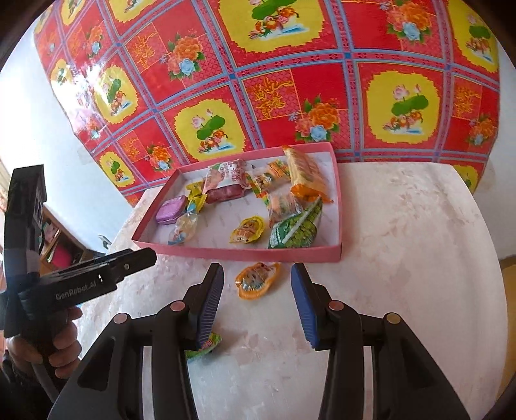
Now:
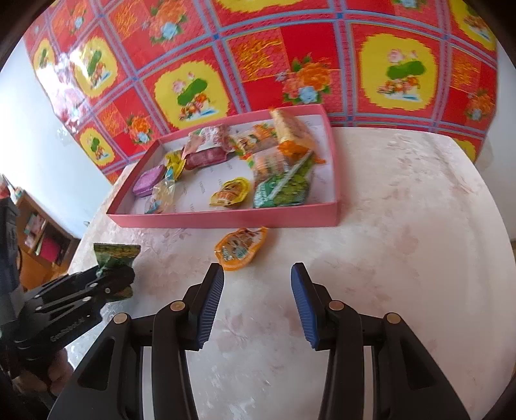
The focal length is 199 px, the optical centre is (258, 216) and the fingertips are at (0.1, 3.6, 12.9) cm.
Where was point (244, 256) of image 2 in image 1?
[260, 287]
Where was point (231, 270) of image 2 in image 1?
[249, 299]
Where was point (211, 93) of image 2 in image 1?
[228, 130]
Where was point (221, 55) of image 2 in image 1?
[237, 94]
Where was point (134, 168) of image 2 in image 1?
[156, 197]
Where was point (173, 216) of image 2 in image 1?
[197, 249]
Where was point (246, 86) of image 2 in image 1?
[261, 125]
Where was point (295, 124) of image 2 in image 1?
[306, 165]
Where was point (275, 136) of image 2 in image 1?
[288, 175]
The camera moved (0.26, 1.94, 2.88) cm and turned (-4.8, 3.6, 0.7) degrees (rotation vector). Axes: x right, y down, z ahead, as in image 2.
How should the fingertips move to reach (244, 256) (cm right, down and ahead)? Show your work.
Match in image 1: (260, 287)
Lens distortion: too large to triangulate
Depth ≈ 14.2 cm
Right of the camera = (x - centre x) · depth / focal length = (244 - 258) · 14.2 / 199 = -1.0 cm
Down from the camera = (y - centre y) · depth / focal length = (256 - 216) · 14.2 / 199 = 2.9 cm
Offset = (right, down, depth) - fingertips = (-1.0, 2.9, 14.2) - (0.1, 3.6, 12.9) = (-1.1, -0.7, 1.3) cm
Between the fingers? maybe
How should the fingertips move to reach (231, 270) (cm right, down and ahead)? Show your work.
Match in image 1: (249, 299)
Lens distortion: too large to triangulate
Depth ≈ 14.1 cm
Right of the camera = (x - centre x) · depth / focal length = (231 - 258) · 14.1 / 199 = -1.9 cm
Down from the camera = (y - centre y) · depth / focal length = (270 - 216) · 14.1 / 199 = 3.8 cm
Offset = (right, down, depth) - fingertips = (-1.9, 3.8, 14.1) - (0.1, 3.6, 12.9) = (-2.0, 0.2, 1.2) cm
Between the fingers? maybe
